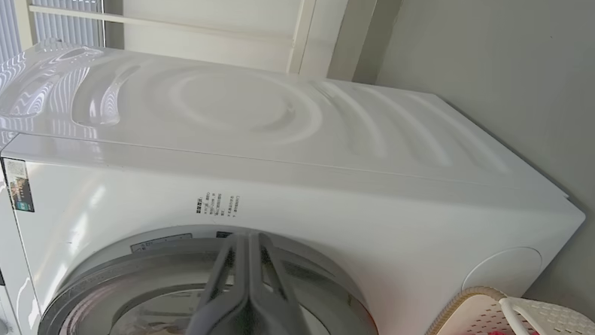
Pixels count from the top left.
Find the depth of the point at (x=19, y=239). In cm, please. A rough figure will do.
Approximately 39 centimeters.
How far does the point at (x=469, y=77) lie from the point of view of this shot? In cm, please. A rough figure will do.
Approximately 78 centimeters.
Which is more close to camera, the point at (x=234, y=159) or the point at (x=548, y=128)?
The point at (x=234, y=159).
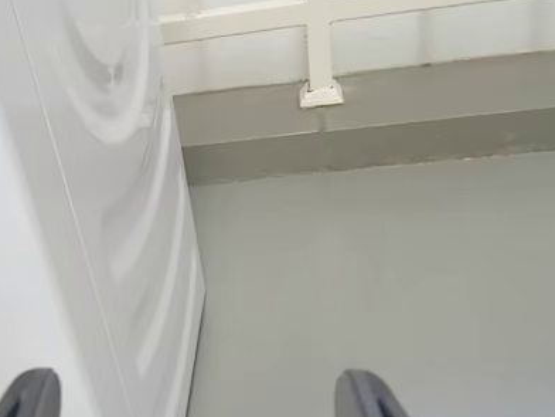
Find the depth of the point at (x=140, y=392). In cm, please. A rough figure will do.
Approximately 53 centimeters.
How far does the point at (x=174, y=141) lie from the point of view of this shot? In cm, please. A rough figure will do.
Approximately 78 centimeters.
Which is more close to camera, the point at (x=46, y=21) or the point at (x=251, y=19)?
The point at (x=46, y=21).
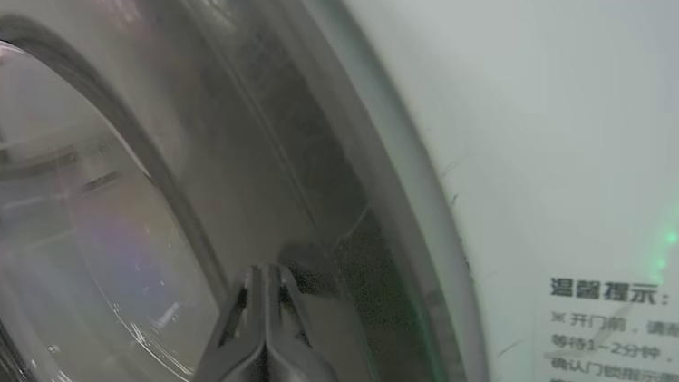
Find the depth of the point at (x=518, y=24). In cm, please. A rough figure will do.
Approximately 9 centimeters.
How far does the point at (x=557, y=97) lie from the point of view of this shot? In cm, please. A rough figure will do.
Approximately 9 centimeters.
